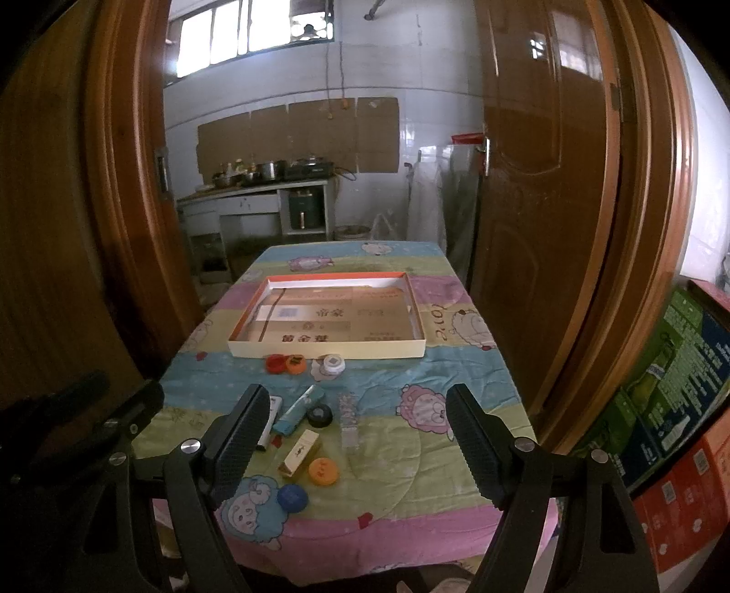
**Question:** Which lies at the greater depth: pixel (366, 480) or pixel (265, 184)? Reply in plain English.
**Answer:** Given pixel (366, 480) and pixel (265, 184), the farther one from the lens is pixel (265, 184).

**Question:** depth check: pixel (437, 282) beyond pixel (252, 339)?
**Answer:** Yes.

**Question:** Between pixel (265, 184) and pixel (252, 339), what's the distance (inches)? Reply in plain English.
**Answer:** Measured point to point, pixel (265, 184) and pixel (252, 339) are 64.0 in apart.

